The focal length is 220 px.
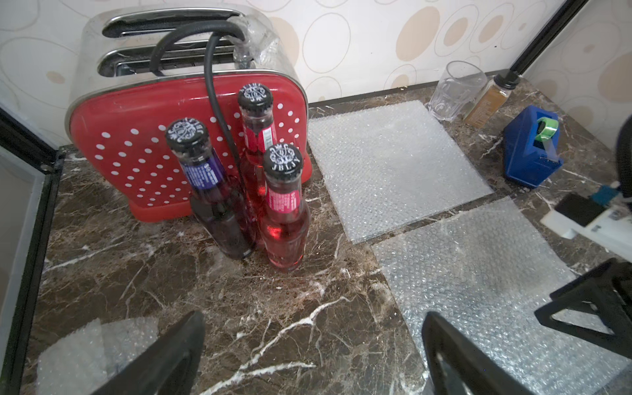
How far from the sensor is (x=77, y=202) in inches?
13.39

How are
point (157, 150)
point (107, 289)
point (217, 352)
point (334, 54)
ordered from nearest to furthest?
point (157, 150) → point (217, 352) → point (107, 289) → point (334, 54)

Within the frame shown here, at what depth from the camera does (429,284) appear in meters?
0.33

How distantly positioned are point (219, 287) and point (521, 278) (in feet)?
1.52

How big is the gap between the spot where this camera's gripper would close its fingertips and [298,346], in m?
0.22

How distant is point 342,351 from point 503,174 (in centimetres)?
45.5

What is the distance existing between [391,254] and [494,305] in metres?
0.16

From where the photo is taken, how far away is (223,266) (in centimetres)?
31.6

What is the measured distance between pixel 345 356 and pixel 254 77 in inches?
12.76

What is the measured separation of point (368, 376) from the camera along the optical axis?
27.2 centimetres

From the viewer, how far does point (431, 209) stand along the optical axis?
0.39m

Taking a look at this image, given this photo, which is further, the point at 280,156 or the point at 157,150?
the point at 157,150

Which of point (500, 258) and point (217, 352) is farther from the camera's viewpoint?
point (500, 258)

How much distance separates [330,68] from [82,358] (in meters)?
0.56

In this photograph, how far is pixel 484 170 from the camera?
1.500 feet

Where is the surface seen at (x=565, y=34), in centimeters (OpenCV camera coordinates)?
(67.8, -41.1, 59.2)

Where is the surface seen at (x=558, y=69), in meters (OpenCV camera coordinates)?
(0.693, -0.337, 0.621)

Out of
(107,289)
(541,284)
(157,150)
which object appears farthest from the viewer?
(541,284)

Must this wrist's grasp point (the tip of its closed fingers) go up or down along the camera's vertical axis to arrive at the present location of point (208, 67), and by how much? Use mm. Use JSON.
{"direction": "up", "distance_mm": 159}

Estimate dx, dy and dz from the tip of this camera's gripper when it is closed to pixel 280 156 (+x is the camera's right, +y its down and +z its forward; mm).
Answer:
(-22, -76, 54)

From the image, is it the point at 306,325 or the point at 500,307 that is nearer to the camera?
the point at 306,325

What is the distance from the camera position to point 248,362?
267mm

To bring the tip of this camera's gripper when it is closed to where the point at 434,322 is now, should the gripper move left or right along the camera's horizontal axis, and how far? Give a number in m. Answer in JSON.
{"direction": "right", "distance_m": 0.048}

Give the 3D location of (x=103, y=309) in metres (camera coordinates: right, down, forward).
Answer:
(-0.265, 0.133, 0.279)

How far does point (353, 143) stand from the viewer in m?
0.45

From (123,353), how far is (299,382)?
0.623ft

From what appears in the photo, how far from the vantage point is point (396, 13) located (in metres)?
0.44
